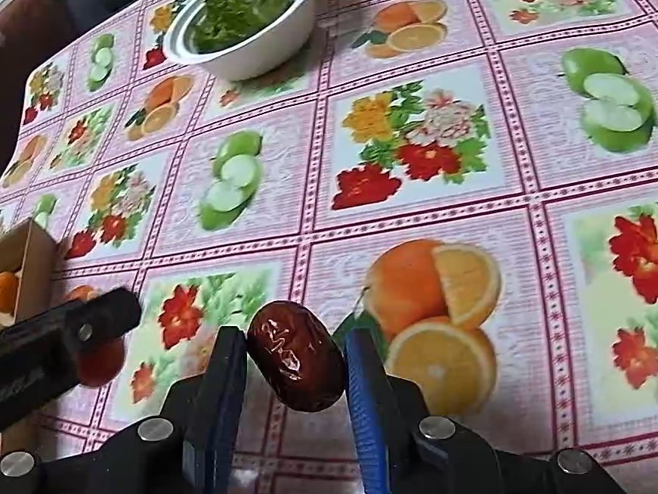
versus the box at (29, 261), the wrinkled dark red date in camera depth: closer
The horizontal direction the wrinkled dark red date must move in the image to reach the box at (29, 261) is left.
